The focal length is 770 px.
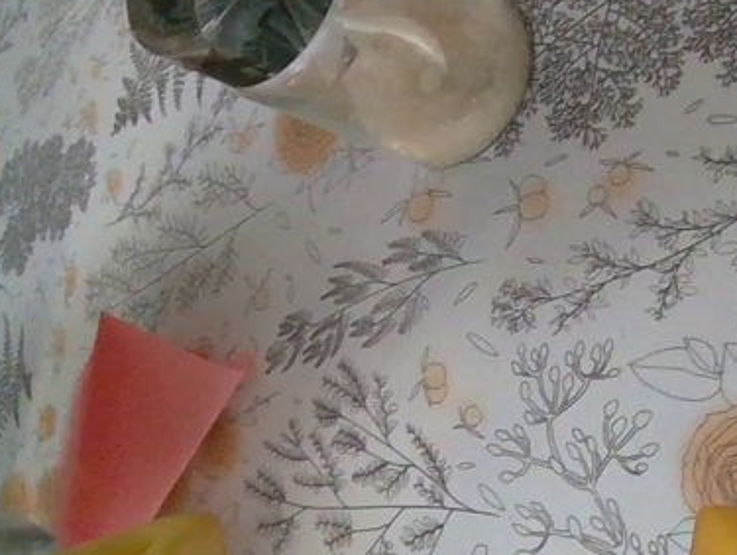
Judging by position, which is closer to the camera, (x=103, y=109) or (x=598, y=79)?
(x=598, y=79)

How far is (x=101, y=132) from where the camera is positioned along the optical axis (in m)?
0.448

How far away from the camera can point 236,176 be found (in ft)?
1.164

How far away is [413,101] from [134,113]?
0.809 ft

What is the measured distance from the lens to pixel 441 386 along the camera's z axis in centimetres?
25.8

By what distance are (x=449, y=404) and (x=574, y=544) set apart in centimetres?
6.1

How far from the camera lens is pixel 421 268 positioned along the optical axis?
0.890ft

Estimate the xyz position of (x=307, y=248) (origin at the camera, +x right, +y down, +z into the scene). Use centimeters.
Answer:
(-2.4, -1.2, 31.4)

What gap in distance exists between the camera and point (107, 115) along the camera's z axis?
0.448 meters

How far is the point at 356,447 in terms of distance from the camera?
0.921 feet

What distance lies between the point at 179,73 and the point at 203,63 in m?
0.219

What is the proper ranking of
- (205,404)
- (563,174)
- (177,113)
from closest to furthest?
1. (563,174)
2. (205,404)
3. (177,113)

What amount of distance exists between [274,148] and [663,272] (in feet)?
0.613

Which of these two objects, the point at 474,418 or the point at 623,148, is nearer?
the point at 623,148

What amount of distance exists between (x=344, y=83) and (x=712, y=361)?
0.124 metres

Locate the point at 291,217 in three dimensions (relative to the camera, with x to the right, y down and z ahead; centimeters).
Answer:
(-3.1, -2.5, 32.3)

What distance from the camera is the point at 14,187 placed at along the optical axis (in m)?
0.519

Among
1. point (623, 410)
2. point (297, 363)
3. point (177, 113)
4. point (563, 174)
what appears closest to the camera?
point (623, 410)

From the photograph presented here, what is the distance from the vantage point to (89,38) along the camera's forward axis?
47.8 cm

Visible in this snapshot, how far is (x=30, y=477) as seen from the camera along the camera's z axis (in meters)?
0.446

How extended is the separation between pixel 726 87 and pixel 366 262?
0.141 metres

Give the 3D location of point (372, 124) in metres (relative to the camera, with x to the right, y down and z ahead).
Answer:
(0.001, -0.046, 0.231)

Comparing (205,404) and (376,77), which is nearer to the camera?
(376,77)
